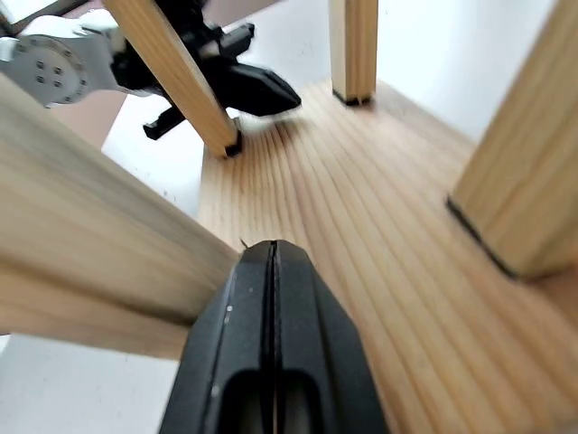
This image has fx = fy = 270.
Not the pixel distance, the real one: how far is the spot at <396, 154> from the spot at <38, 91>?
The vector from the spot at <396, 154> to the spot at <38, 91> has a length of 11.7 in.
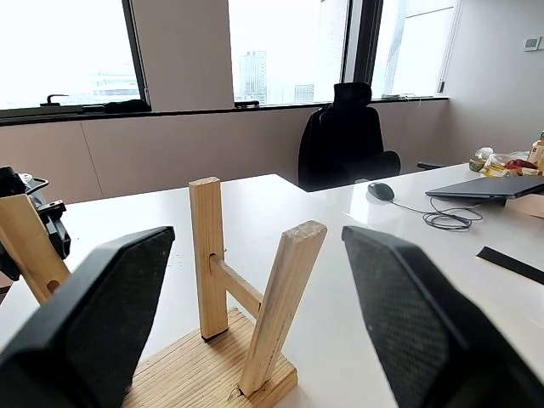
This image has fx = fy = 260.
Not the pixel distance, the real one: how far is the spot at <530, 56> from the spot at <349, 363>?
The vector from the spot at <530, 56> to the spot at <349, 363> has a length of 92.1 in.
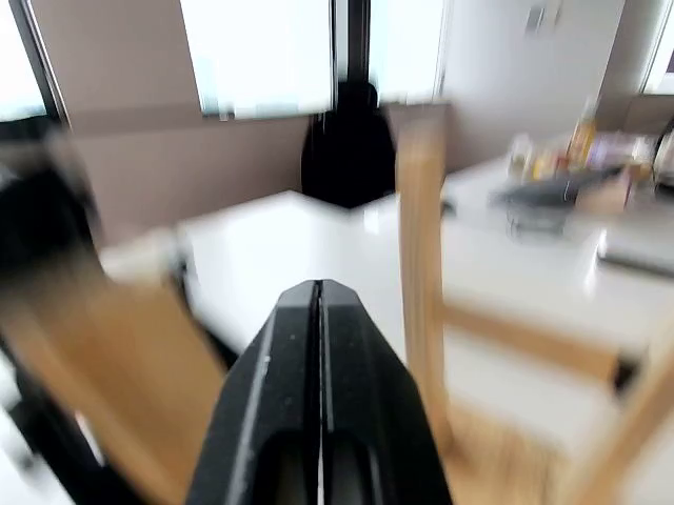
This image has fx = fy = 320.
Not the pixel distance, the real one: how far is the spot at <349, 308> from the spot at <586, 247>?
The vector from the spot at <349, 308> to the spot at <586, 247> has a length of 24.2 in.
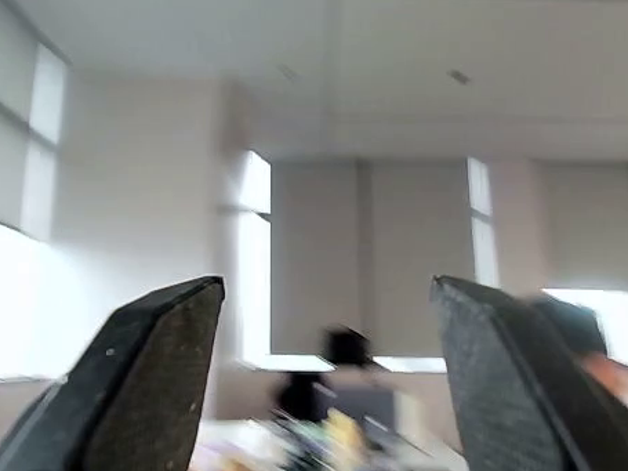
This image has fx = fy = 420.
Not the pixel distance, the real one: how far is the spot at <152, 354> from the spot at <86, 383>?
The vector from the spot at <152, 354> to the spot at <86, 383> has a length of 0.4 in.
